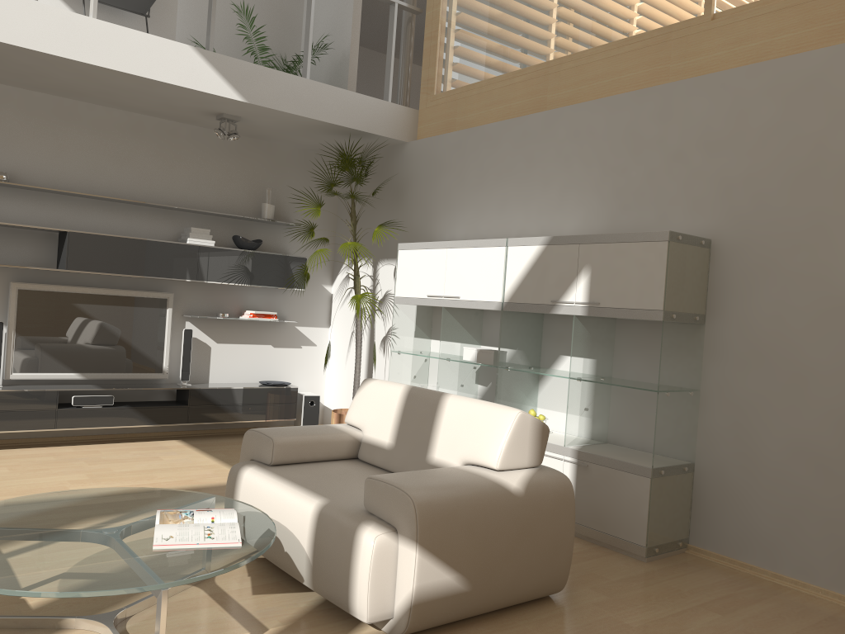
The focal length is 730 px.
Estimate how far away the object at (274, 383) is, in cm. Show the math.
Opposite edges: (259, 383), (290, 384)
Actual size ≈ 28.6 cm
Size in pixels = √((290 - 259)² + (384 - 383)²) = 31 px
Depth = focal length · actual size / size in pixels = 730 · 28.6 / 31 = 673.5 cm
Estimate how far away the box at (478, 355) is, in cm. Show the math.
Opposite edges: (462, 355), (493, 356)
Actual size ≈ 22.2 cm
Size in pixels = √((493 - 462)² + (356 - 355)²) = 31 px
Depth = focal length · actual size / size in pixels = 730 · 22.2 / 31 = 522.8 cm
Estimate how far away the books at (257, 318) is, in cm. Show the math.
Opposite edges: (238, 318), (278, 319)
Actual size ≈ 36.1 cm
Size in pixels = √((278 - 238)² + (319 - 318)²) = 40 px
Depth = focal length · actual size / size in pixels = 730 · 36.1 / 40 = 658.8 cm
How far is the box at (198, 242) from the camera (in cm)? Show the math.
Opposite edges: (180, 239), (215, 243)
Actual size ≈ 29.6 cm
Size in pixels = √((215 - 180)² + (243 - 239)²) = 35 px
Depth = focal length · actual size / size in pixels = 730 · 29.6 / 35 = 617.4 cm
